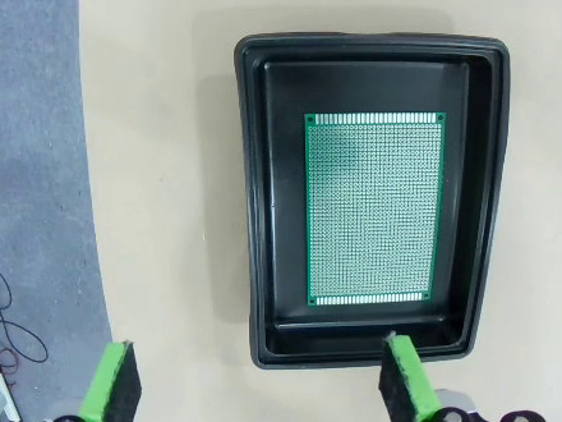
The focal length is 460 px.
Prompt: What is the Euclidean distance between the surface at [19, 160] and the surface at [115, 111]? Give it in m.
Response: Approx. 1.093 meters

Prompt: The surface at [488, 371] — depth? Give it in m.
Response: Approx. 0.311 meters

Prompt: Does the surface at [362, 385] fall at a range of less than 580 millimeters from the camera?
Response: Yes

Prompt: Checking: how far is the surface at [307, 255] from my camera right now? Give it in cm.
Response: Approx. 27.3 centimeters

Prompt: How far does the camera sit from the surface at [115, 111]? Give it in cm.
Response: Approx. 24.4 centimeters

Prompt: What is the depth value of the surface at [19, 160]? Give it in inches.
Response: Approx. 44.6 inches

